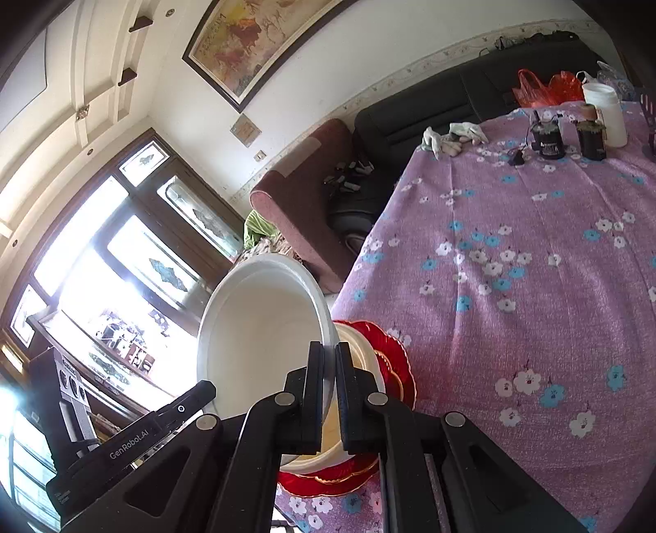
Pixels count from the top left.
Prompt: How far does the camera sit from the spot at pixel (405, 86)?
Response: 4.1 ft

Prompt: Checking: how far is the black sofa seen at (472, 99) from the large white bowl seen at (263, 332)?
Response: 4.9 ft

Prompt: When you look at this picture and think about how far things are from the camera, which would you say is nearer, the black sofa seen at (472, 99) or the large white bowl seen at (263, 332)?
Response: The large white bowl

Prompt: Compared with the purple flowered tablecloth seen at (533, 287), is the spot at pixel (462, 128) farther from the camera? Reply YES or NO.
Response: YES

